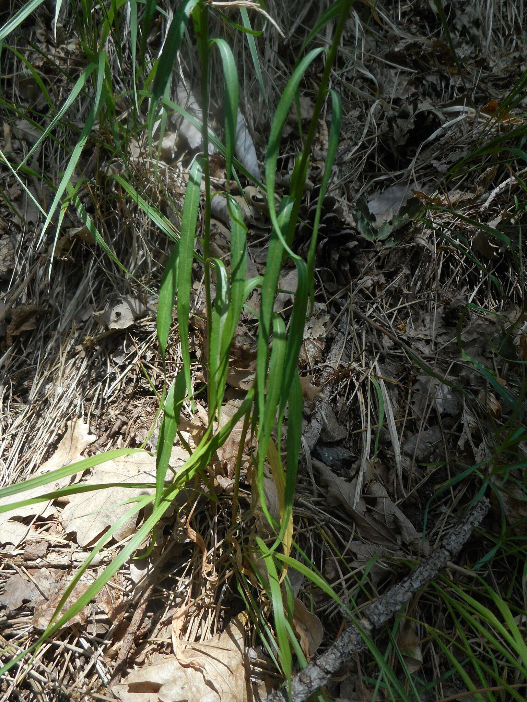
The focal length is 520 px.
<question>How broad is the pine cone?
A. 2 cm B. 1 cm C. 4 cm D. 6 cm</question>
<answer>C</answer>
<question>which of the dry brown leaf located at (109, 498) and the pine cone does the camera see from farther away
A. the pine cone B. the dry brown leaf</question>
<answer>A</answer>
